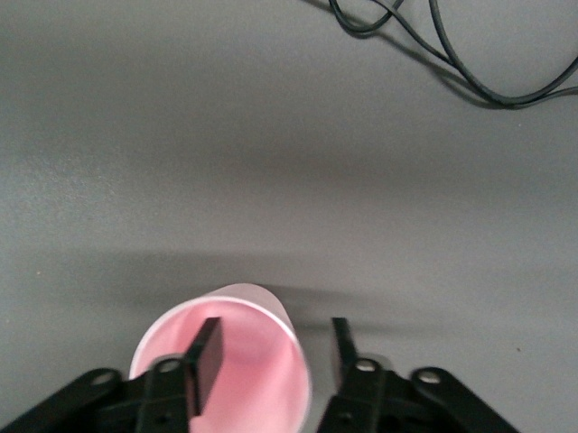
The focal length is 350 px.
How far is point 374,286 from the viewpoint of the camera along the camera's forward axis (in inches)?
9.09

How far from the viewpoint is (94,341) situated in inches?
8.85

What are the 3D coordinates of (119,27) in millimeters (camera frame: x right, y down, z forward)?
(-114, -126, 229)

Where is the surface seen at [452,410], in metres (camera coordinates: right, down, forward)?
(0.043, 0.051, 0.092)

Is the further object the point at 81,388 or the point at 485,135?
the point at 485,135

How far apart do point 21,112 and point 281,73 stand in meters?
0.17

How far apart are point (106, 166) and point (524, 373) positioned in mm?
311

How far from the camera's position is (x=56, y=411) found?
9.4 cm

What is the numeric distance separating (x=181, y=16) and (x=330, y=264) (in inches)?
7.57

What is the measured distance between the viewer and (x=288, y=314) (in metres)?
0.23

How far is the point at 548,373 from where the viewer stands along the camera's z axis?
234 millimetres

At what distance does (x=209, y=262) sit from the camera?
0.748 ft

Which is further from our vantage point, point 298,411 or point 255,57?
point 255,57

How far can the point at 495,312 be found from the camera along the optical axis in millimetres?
233

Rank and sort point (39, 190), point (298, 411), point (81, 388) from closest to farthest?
point (81, 388), point (298, 411), point (39, 190)

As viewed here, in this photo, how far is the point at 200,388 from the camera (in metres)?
0.13

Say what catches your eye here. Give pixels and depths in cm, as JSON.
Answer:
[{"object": "cup", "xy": [249, 360], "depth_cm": 20.2}]

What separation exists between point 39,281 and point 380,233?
22.5 centimetres
